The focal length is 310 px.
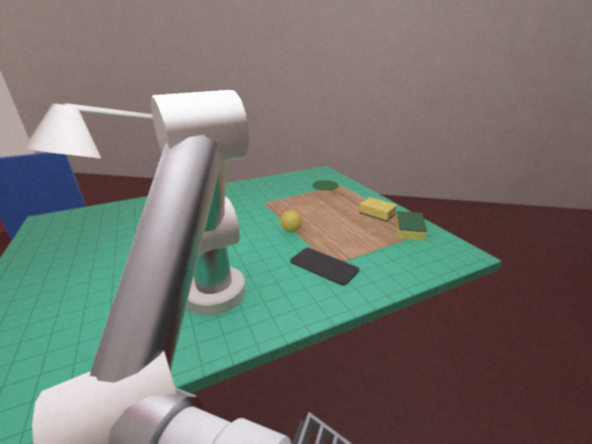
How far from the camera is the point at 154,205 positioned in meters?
0.350

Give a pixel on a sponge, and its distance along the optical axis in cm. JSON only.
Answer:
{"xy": [377, 209], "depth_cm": 94.1}

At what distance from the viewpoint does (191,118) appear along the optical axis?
38.3cm

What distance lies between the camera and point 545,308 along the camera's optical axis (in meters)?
1.847

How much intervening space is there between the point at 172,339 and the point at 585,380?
1.932 m

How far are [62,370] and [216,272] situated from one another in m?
0.286

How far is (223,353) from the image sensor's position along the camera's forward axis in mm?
535

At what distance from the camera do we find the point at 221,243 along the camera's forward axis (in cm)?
57.1

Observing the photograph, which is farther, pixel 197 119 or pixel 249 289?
pixel 249 289

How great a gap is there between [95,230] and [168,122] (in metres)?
0.726

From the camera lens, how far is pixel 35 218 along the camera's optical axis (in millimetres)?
1007

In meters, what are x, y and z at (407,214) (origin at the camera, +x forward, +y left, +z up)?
(0.912, -0.324, 0.023)

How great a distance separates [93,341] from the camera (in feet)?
1.846

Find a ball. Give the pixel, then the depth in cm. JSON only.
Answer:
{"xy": [290, 221], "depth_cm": 85.4}

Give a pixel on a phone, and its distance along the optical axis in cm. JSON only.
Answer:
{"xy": [325, 265], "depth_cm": 73.8}

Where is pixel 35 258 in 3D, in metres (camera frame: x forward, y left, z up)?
(0.804, 0.668, -0.094)

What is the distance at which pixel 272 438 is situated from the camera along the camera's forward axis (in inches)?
9.57

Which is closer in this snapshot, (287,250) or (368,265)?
(368,265)

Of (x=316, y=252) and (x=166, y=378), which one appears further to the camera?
(x=316, y=252)

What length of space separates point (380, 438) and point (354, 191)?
0.981 m
